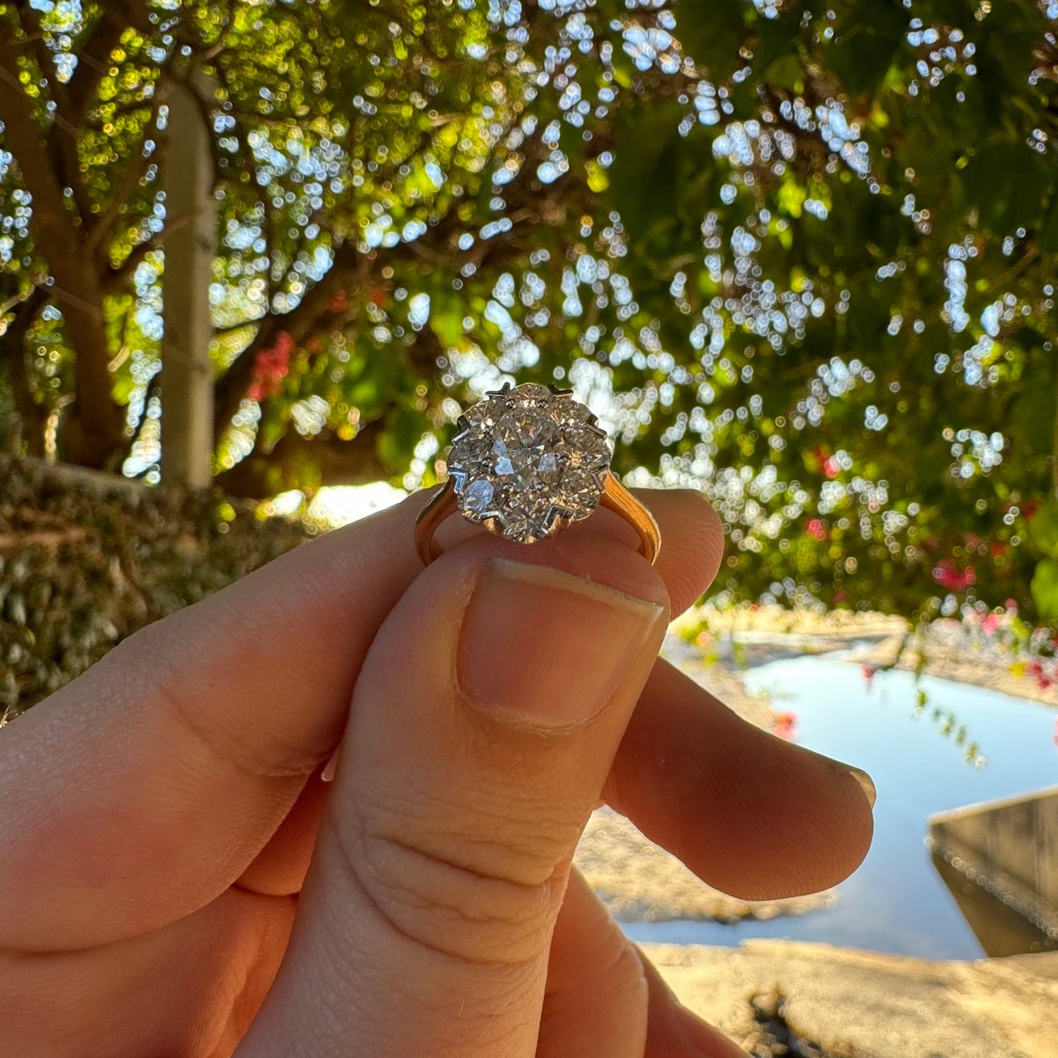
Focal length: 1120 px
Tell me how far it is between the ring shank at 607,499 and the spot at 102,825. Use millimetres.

48 mm.

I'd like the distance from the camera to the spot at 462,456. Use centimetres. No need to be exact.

9 cm.

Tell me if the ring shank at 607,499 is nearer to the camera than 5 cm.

Nope.

